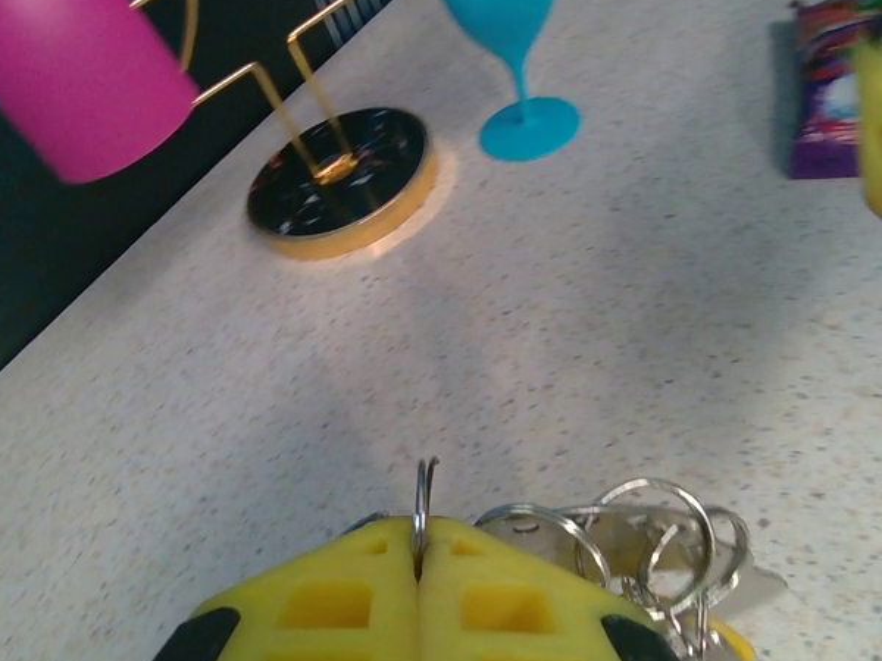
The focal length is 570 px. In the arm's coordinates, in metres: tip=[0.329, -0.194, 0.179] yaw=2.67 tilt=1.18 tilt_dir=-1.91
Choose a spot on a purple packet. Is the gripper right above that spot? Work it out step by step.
Purple packet: at (831, 25)
Where the gripper would land: below the picture
Gap right in the picture ≈ 0.218 m
Gap up in the picture ≈ 0.334 m
Picture right, in the arm's axes = (cos(yaw), sin(yaw)) = (cos(2.67), sin(2.67)) = (-0.891, 0.454)
Picture up, in the arm's axes = (-sin(yaw), cos(yaw)) = (-0.454, -0.891)
Move = gap right × picture right + gap up × picture up = 0.218 × (-0.891, 0.454) + 0.334 × (-0.454, -0.891) = (-0.346, -0.199) m
New position = tip + move = (0.329, -0.194) + (-0.346, -0.199) = (-0.017, -0.393) m
Length of the move = √((-0.346)² + (-0.199)²) = 0.399 m
Lined up (within 0.02 m)? 0.399 ≥ 0.02, so no
